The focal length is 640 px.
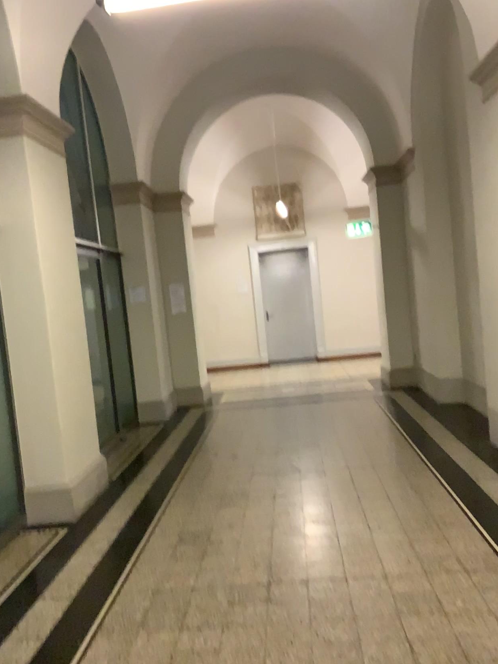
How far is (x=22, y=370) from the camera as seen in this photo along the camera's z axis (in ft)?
15.1

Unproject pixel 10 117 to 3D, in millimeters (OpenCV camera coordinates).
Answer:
(-1658, -1489, 4464)

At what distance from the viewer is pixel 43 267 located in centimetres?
466

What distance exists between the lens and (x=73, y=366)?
491 cm

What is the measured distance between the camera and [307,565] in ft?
11.4

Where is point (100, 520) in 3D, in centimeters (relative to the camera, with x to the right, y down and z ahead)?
(-106, 134, 455)

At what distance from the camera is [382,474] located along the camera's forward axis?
480 centimetres

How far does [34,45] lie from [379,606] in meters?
4.23

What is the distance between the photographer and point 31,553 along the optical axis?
4.02 meters

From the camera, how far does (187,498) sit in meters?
4.87

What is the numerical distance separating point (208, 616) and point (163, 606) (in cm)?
27

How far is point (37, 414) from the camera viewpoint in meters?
4.64

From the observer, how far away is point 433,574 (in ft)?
10.7

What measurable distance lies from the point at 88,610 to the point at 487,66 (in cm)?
456

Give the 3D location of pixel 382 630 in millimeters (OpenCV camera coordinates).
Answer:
(576, 1290, 2772)

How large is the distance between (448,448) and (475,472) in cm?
52
